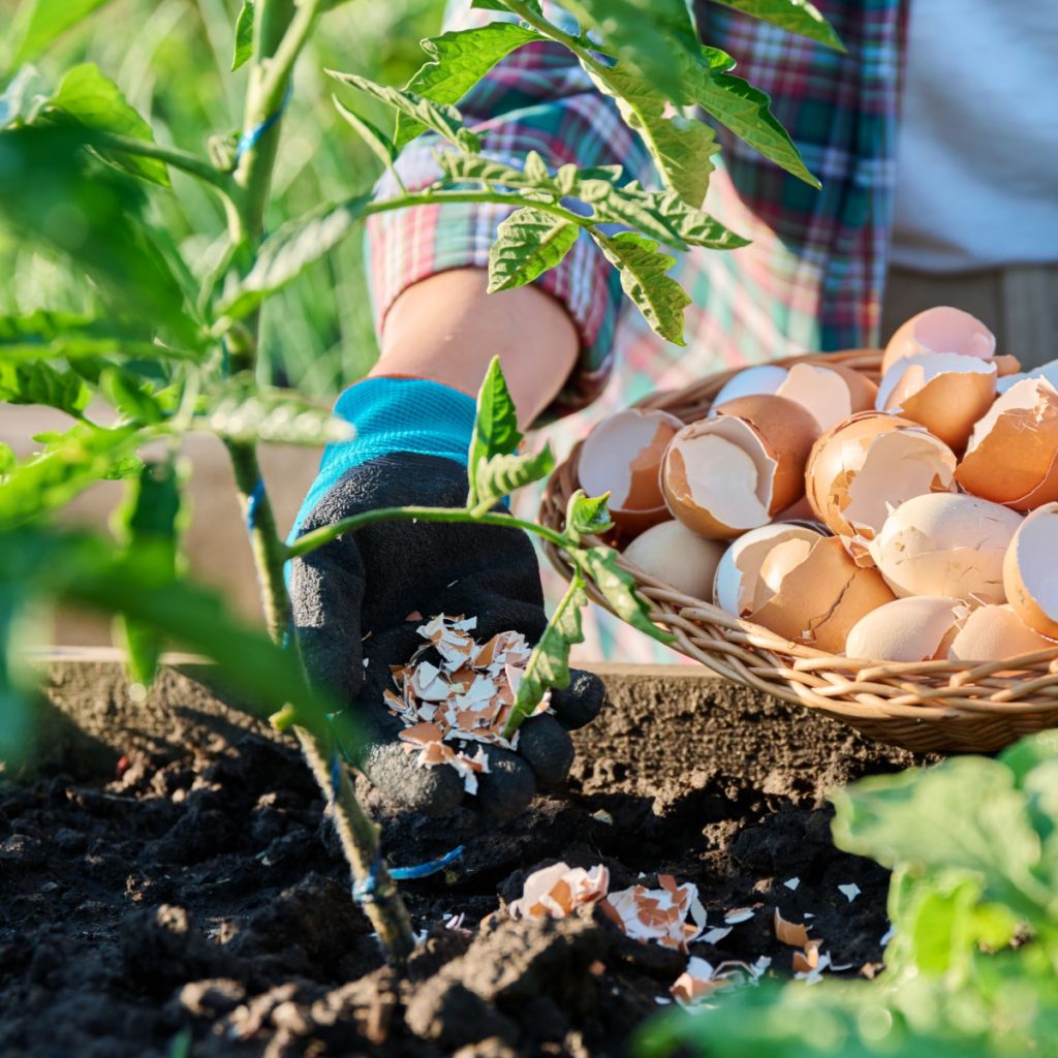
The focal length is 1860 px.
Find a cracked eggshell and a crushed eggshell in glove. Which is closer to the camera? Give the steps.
Cracked eggshell: at (874, 471), depth ≈ 70.3 cm
Crushed eggshell in glove: at (458, 694), depth ≈ 62.1 cm
Depths: 62.1 < 70.3
Answer: crushed eggshell in glove
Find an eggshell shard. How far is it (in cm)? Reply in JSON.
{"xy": [945, 547], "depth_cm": 67.1}
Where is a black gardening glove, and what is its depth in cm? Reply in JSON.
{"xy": [426, 585], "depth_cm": 68.2}
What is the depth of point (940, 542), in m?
0.672
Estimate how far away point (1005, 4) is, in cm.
90.6
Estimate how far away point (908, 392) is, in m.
0.731
